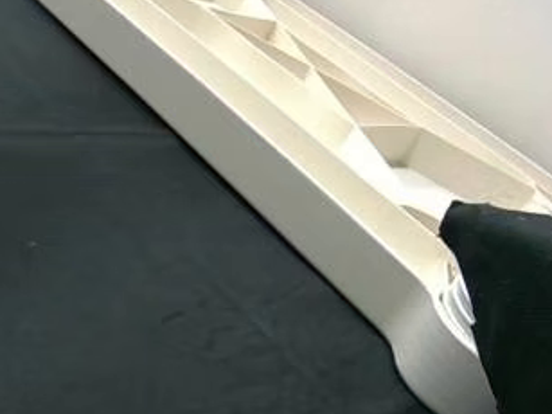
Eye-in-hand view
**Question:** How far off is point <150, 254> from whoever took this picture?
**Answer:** Roughly 0.328m.

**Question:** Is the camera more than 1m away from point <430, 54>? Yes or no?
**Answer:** no

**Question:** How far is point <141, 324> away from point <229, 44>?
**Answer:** I get 0.330m.

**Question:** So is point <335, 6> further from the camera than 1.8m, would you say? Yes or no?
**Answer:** no

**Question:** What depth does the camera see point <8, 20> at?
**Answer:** Around 0.466m.

